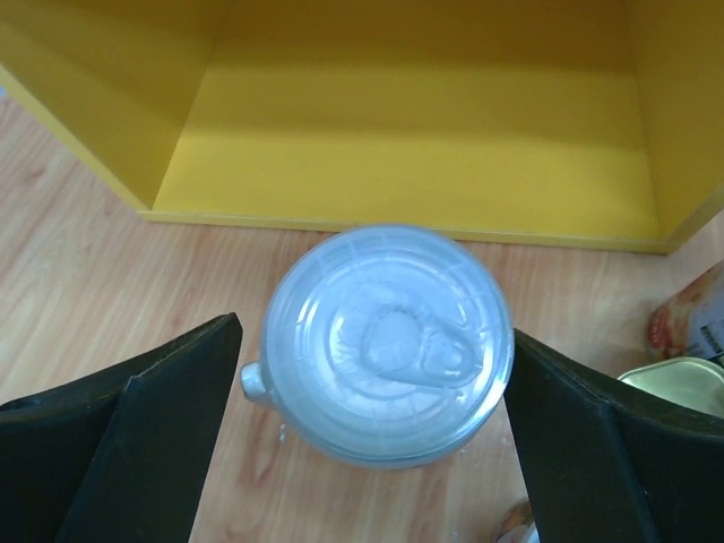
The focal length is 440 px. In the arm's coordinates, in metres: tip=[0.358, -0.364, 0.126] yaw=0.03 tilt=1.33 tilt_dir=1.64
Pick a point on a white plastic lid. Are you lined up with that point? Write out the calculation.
White plastic lid: at (386, 364)
Where the gripper would land, going straight down: (366, 330)
Gap right in the picture ≈ 0.011 m
Gap up in the picture ≈ -0.022 m
Picture right, in the arm's axes = (cos(yaw), sin(yaw)) = (cos(0.03), sin(0.03)) = (1.000, 0.030)
Picture up, in the arm's axes = (-sin(yaw), cos(yaw)) = (-0.030, 1.000)
Move = gap right * picture right + gap up * picture up = 0.011 * (1.000, 0.030) + (-0.022) * (-0.030, 1.000) = (0.012, -0.022) m
New position = tip + move = (0.358, -0.364) + (0.012, -0.022) = (0.370, -0.386) m
Distance to move = sqrt(0.012^2 + (-0.022)^2) = 0.025 m
Lined up (within 0.02 m)? 0.025 >= 0.02, so no
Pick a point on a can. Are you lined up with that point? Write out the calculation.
Can: at (687, 322)
Where the gripper would land, going straight down: (366, 330)
Gap right in the picture ≈ 0.139 m
Gap up in the picture ≈ 0.025 m
Picture right, in the arm's axes = (cos(yaw), sin(yaw)) = (cos(0.03), sin(0.03)) = (1.000, 0.030)
Picture up, in the arm's axes = (-sin(yaw), cos(yaw)) = (-0.030, 1.000)
Move = gap right * picture right + gap up * picture up = 0.139 * (1.000, 0.030) + 0.025 * (-0.030, 1.000) = (0.138, 0.029) m
New position = tip + move = (0.358, -0.364) + (0.138, 0.029) = (0.496, -0.335) m
Distance to move = sqrt(0.138^2 + 0.029^2) = 0.141 m
Lined up (within 0.02 m)? 0.141 >= 0.02, so no
